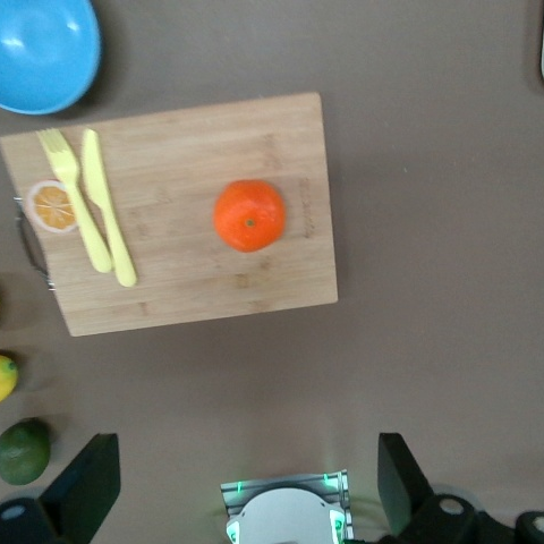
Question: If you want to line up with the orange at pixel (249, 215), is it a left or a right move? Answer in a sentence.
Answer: Relative to the end effector, the orange at pixel (249, 215) falls on the left.

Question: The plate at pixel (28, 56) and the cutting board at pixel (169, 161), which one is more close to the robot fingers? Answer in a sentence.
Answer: Measured against the plate at pixel (28, 56) and the cutting board at pixel (169, 161), the gripper tips sit closer to the cutting board.

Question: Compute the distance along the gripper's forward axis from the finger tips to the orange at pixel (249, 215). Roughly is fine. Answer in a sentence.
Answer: The along-axis distance from the fingertips to the orange at pixel (249, 215) works out to 272 mm.

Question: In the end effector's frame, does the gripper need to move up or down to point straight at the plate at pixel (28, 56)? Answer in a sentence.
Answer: For pointing at the plate at pixel (28, 56), the required vertical shift in the end effector's frame is up.

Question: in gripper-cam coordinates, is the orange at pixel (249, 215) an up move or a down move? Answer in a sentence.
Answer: In the wrist camera image, pointing straight at the orange at pixel (249, 215) requires the gripper to move up.

